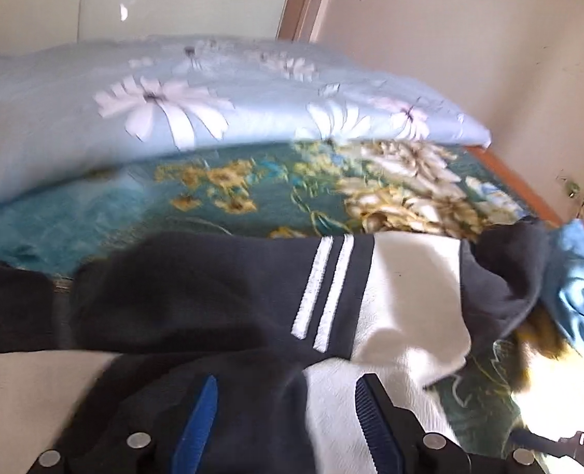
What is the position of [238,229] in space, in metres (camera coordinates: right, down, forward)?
(-0.050, -0.007, 0.300)

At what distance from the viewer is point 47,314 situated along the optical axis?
0.525ft

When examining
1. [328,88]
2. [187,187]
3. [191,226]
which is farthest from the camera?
[328,88]

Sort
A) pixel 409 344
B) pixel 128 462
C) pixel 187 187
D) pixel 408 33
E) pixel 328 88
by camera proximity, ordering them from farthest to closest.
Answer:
pixel 408 33 → pixel 328 88 → pixel 187 187 → pixel 409 344 → pixel 128 462

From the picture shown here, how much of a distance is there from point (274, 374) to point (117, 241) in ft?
0.641

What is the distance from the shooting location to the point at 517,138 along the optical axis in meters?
1.519

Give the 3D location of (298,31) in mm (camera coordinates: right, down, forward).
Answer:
(87, -2301, 2981)

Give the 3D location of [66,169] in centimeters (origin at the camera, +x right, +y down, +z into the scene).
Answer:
(-26.2, -9.3, 30.2)

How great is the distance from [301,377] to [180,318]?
7.7 centimetres

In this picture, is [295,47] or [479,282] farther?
[295,47]

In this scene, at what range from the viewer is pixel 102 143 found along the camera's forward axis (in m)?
0.318

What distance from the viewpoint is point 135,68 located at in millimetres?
516

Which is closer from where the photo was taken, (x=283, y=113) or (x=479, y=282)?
(x=479, y=282)

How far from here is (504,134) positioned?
62.78 inches

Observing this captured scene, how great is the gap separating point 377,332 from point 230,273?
0.116m

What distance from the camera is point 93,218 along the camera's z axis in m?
0.274

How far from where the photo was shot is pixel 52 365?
0.134 meters

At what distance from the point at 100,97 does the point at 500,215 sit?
2.214ft

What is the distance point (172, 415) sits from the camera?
3.00 inches

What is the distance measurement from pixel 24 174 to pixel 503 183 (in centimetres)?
89.6

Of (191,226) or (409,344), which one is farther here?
(191,226)

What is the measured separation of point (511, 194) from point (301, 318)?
0.655 meters

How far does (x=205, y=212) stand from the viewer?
1.020ft
